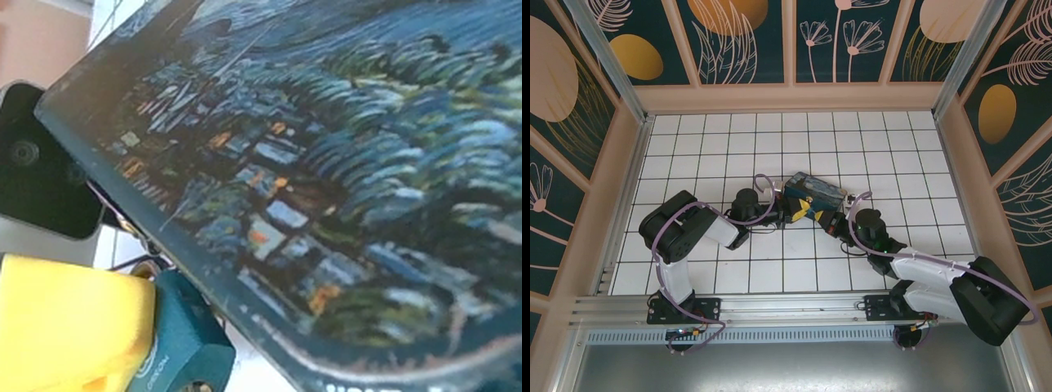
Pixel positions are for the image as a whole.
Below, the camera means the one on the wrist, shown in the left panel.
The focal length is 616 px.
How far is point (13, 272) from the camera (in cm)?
12.1
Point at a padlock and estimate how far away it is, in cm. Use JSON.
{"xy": [176, 373], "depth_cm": 10.5}
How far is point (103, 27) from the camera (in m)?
0.70
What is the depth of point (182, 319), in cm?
10.8
